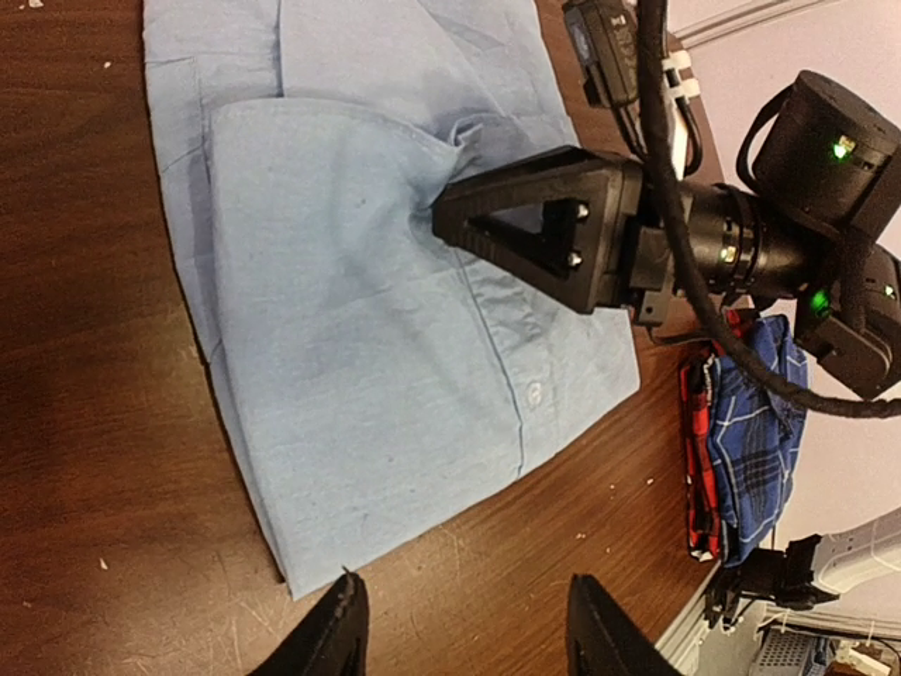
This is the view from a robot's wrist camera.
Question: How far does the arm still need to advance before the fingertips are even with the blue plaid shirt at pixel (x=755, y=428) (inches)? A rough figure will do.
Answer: 11 in or so.

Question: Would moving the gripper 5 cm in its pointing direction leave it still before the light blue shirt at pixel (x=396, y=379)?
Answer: yes

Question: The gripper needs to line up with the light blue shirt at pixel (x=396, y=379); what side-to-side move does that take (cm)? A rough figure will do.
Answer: Looks like 3 cm to the left.

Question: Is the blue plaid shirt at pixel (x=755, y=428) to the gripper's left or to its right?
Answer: right

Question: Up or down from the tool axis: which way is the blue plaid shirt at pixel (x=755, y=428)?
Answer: Move the gripper down.

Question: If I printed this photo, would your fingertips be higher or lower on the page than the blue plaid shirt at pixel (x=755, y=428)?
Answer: In the photo, the fingertips appear lower than the blue plaid shirt at pixel (x=755, y=428).

